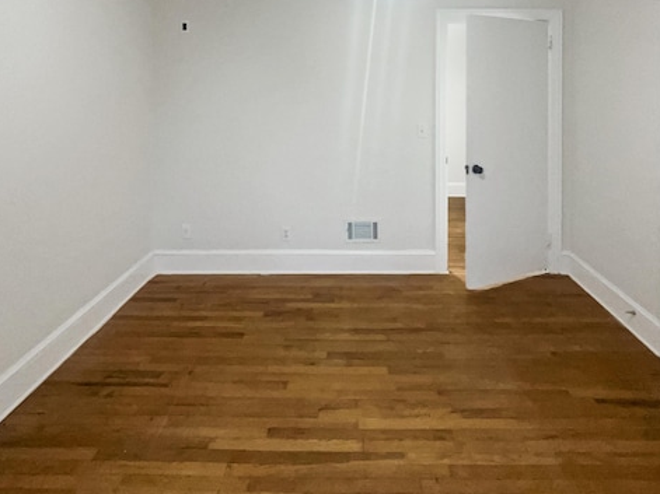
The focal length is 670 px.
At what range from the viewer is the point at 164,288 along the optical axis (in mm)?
5160

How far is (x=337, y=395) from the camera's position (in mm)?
3309

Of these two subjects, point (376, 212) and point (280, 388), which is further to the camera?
point (376, 212)

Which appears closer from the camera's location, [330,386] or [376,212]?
[330,386]

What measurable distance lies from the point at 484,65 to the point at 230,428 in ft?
10.8

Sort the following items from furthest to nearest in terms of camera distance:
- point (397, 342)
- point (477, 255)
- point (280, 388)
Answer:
point (477, 255) > point (397, 342) > point (280, 388)

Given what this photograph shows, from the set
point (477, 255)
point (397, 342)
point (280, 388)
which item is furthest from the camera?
point (477, 255)

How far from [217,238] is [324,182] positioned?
38.8 inches

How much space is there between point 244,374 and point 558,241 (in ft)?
9.78

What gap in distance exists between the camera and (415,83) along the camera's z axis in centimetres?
529

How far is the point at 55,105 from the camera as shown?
3599 millimetres

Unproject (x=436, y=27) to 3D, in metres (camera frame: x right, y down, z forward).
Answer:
(0.84, -1.73, 5.20)

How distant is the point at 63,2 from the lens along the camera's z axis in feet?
12.0

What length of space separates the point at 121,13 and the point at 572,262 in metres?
3.81

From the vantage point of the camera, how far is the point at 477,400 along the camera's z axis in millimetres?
3221

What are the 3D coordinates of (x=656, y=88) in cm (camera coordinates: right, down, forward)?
(181, -88, 364)

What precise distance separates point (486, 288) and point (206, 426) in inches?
107

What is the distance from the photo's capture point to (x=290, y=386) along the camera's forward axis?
342 centimetres

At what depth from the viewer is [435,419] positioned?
9.99 feet

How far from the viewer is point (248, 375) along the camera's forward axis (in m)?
3.56

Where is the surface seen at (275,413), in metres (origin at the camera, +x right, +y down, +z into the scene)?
(-0.25, 0.76, 3.13)

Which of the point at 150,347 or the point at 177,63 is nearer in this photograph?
the point at 150,347

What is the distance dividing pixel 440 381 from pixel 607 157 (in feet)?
6.85
